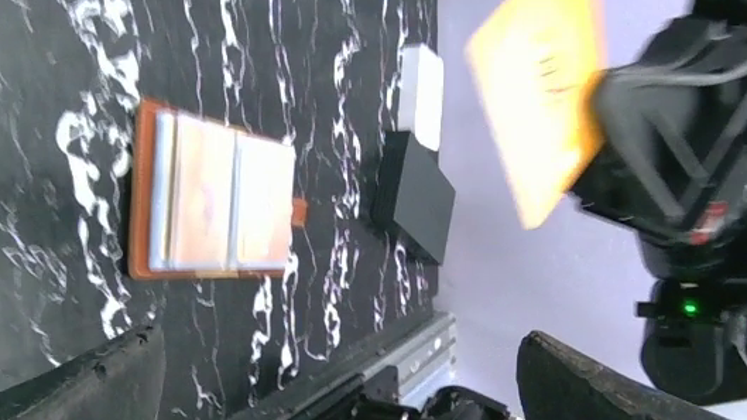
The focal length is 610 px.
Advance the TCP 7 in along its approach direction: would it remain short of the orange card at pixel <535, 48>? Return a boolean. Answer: False
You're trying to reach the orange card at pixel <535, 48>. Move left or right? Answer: Right.
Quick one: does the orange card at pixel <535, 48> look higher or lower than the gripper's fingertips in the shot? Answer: Higher.
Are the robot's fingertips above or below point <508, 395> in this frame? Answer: Above.
